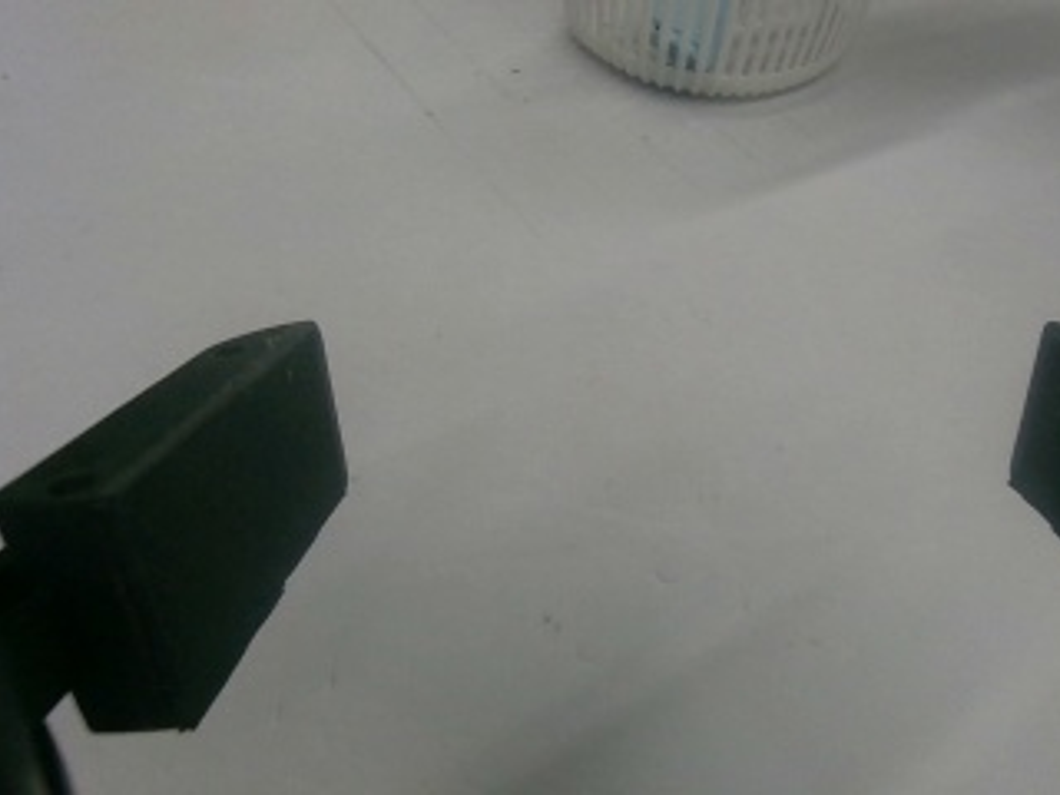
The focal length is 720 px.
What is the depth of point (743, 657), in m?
0.15
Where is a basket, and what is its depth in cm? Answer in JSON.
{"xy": [717, 48], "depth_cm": 25.4}
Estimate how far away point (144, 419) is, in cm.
6.6
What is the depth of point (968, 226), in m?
0.25
